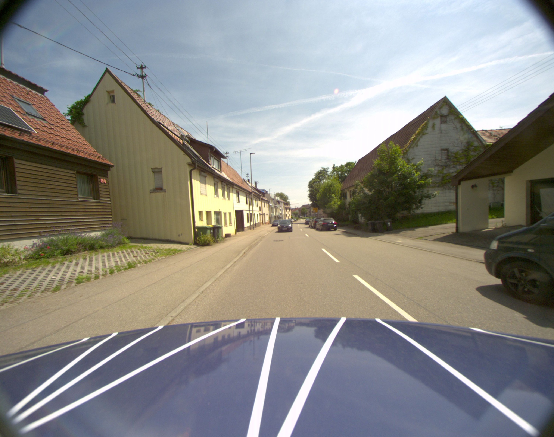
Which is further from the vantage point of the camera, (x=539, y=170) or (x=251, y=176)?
(x=251, y=176)

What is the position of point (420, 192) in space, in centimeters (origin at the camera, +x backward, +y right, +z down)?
(-1664, 1219, -238)

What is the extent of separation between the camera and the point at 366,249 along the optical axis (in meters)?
9.67

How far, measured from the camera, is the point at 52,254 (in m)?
5.89

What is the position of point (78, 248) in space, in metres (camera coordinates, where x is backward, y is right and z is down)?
(-6.57, -6.75, 0.95)

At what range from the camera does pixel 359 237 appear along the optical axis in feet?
49.7

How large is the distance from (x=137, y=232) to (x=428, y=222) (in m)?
20.3

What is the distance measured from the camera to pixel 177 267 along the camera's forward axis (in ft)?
20.8

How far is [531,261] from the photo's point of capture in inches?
124

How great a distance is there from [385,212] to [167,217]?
18025 mm

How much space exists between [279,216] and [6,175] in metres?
70.6

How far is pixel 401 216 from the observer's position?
1706 centimetres

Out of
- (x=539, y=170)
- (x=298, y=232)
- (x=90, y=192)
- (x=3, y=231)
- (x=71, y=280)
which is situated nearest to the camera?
(x=71, y=280)

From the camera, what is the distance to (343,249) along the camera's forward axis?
9775 millimetres

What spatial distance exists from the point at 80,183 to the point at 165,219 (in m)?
3.40

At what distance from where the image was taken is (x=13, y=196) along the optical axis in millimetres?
5435

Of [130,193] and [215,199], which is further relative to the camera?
[215,199]

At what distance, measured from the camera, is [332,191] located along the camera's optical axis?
99.2 ft

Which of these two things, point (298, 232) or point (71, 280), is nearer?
point (71, 280)

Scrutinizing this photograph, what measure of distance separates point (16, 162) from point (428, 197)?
2152cm

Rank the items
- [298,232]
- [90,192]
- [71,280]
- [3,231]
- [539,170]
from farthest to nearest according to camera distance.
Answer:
[298,232] → [539,170] → [90,192] → [3,231] → [71,280]

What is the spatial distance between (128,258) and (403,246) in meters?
12.3

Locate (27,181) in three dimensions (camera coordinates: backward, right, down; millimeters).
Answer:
(-5744, -7404, -1153)
